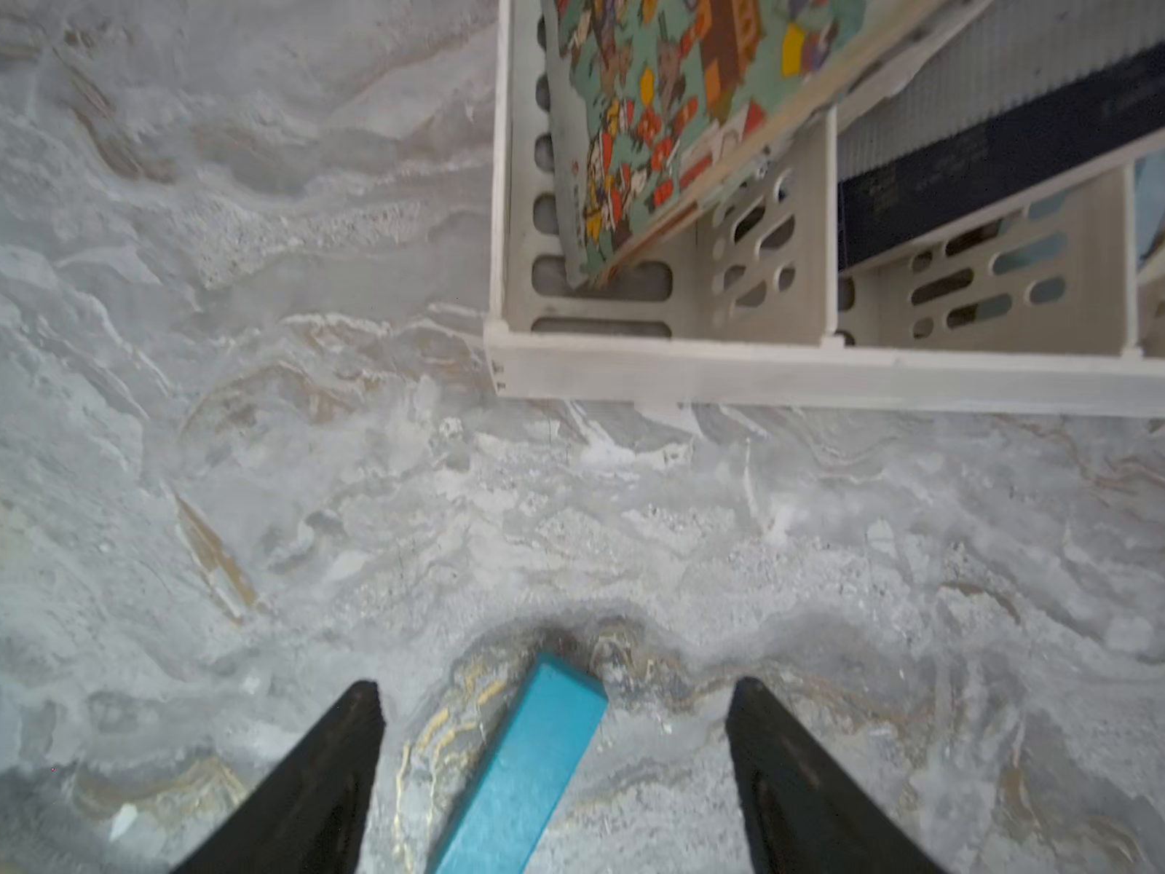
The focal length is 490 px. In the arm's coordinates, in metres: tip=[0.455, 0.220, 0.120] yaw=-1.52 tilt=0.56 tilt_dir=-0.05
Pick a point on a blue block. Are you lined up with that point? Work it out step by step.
Blue block: pixel (512, 796)
Where the gripper would land: (546, 590)
Offset right in the image ≈ -0.011 m
Offset up in the image ≈ -0.068 m
Image right, in the arm's axes = (cos(yaw), sin(yaw)) = (cos(-1.52), sin(-1.52)) = (0.051, -0.999)
Image up, in the arm's axes = (-sin(yaw), cos(yaw)) = (0.999, 0.051)
Move = offset right × image right + offset up × image up = -0.011 × (0.051, -0.999) + (-0.068) × (0.999, 0.051) = (-0.068, 0.008) m
New position = tip + move = (0.455, 0.220) + (-0.068, 0.008) = (0.387, 0.228) m
Distance to move = √((-0.068)² + 0.008²) = 0.068 m
Lined up (within 0.02 m)? 0.068 ≥ 0.02, so no
